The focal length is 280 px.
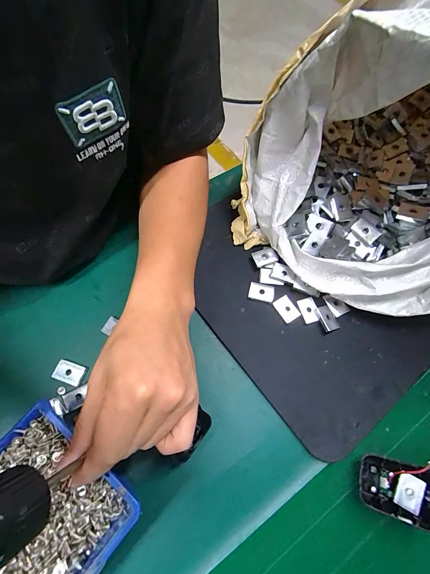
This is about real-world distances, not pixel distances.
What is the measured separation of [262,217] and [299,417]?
0.217 meters

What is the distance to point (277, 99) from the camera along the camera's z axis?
0.850ft

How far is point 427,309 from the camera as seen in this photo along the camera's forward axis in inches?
10.83

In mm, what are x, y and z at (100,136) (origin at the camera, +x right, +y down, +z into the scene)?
(-86, -113, 207)

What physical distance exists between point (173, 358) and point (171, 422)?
0.148 ft

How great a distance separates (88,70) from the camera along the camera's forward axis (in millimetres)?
173

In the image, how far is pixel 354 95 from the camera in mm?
240

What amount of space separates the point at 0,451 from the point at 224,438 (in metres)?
0.190

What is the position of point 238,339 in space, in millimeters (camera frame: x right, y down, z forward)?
(26, 57, 302)

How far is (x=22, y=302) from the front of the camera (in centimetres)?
30.9

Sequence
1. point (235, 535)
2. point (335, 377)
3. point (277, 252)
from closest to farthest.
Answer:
1. point (235, 535)
2. point (335, 377)
3. point (277, 252)

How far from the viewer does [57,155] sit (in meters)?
0.199

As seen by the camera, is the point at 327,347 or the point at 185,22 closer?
the point at 185,22

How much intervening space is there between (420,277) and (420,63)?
6.63 inches

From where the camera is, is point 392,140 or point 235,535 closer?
point 235,535

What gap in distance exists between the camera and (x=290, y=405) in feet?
0.908

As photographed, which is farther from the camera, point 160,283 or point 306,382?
point 306,382

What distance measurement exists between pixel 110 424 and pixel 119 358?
0.122 ft

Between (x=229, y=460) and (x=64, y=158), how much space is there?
0.968ft

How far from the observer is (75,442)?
6.96 inches

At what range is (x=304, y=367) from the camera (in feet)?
0.956

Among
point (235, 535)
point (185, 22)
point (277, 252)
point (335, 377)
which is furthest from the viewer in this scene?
point (277, 252)

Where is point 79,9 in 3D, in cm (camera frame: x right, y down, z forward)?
(-7.3, -15.0, 15.0)
